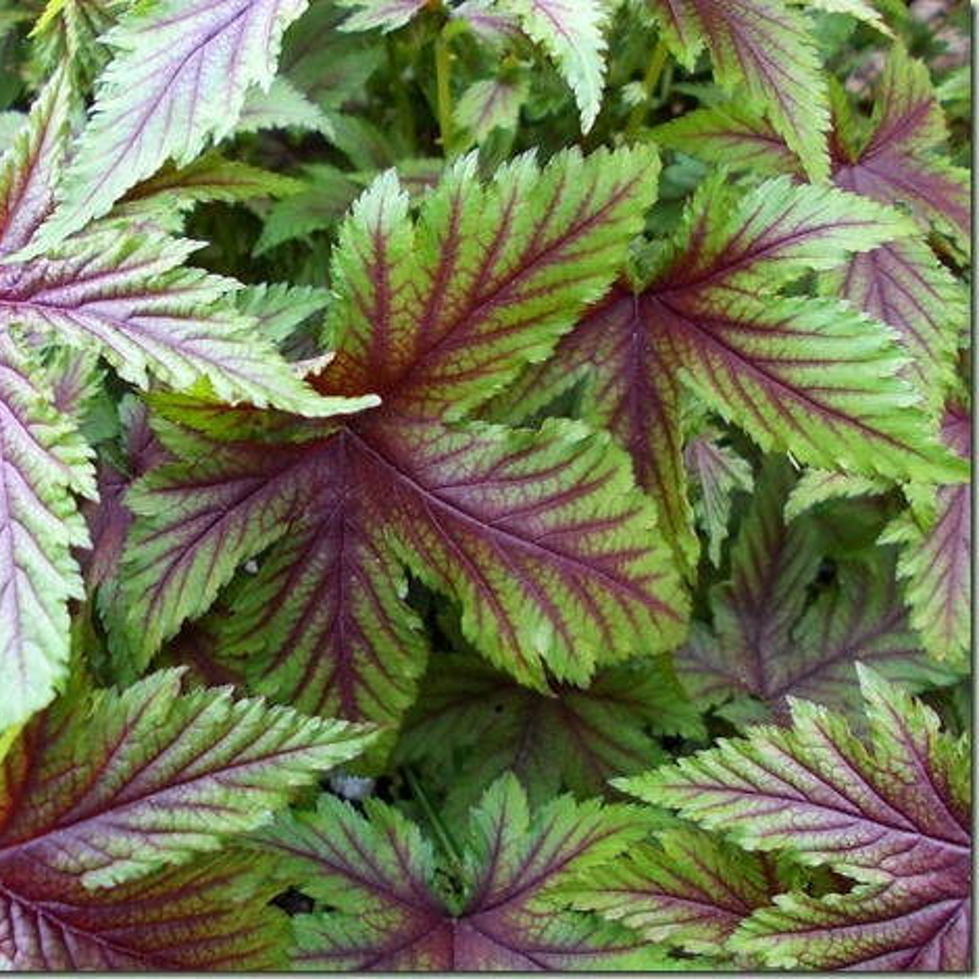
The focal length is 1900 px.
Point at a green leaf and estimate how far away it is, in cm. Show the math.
Pixel: (475, 902)
Edge pixels: (255, 844), (655, 948)
Span in pixels = √((655 − 255)² + (948 − 844)²) = 413 px
Actual span ≈ 9.0 cm
Depth = focal length × actual span ÷ span in pixels = 1900 × 9.0 ÷ 413 = 41.4 cm
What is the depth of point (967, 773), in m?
0.393
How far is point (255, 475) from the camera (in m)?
0.401
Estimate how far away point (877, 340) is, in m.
0.381
